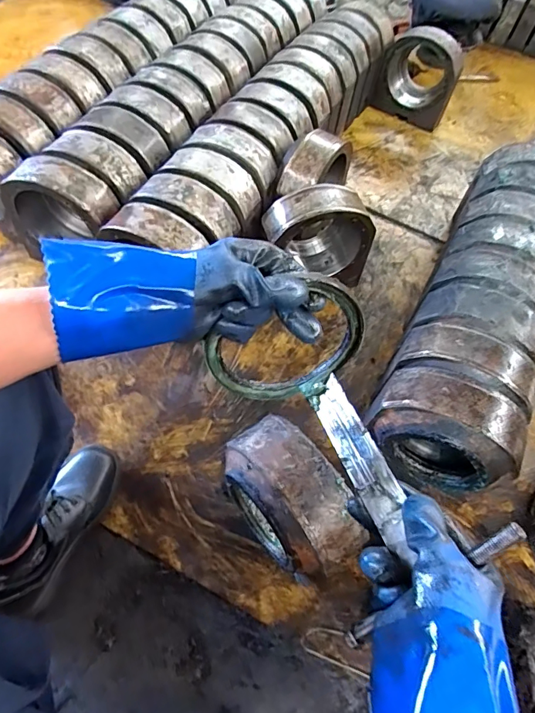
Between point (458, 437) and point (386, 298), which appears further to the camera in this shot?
point (386, 298)

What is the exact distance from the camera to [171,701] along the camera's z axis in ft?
2.113

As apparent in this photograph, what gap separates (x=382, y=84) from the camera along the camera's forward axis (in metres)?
1.367

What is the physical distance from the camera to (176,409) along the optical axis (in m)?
0.874

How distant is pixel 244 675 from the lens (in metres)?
0.660

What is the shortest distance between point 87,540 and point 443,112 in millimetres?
1534

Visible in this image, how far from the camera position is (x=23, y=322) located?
33.3 centimetres

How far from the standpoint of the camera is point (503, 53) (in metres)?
1.676

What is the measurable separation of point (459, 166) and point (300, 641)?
1.290m

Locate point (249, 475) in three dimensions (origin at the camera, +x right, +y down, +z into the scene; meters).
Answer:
(-0.024, 0.156, 0.585)

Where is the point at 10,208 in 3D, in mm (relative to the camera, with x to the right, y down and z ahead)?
(-534, -307, 922)

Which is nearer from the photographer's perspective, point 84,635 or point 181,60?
point 84,635

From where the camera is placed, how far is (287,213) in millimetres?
860

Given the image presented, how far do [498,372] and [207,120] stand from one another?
803 millimetres

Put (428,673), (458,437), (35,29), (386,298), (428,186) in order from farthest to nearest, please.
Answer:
(35,29), (428,186), (386,298), (458,437), (428,673)

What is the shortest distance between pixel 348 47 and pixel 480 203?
617 millimetres

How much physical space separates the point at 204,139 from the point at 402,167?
658 millimetres

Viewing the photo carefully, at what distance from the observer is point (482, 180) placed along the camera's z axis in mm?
991

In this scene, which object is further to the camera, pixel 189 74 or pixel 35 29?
pixel 35 29

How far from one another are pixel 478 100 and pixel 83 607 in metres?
1.797

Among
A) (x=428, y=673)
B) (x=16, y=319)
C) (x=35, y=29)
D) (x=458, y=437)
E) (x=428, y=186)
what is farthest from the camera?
(x=35, y=29)

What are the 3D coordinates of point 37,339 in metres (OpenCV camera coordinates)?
(-0.174, -0.013, 0.337)

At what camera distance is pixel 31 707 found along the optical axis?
31.0 cm
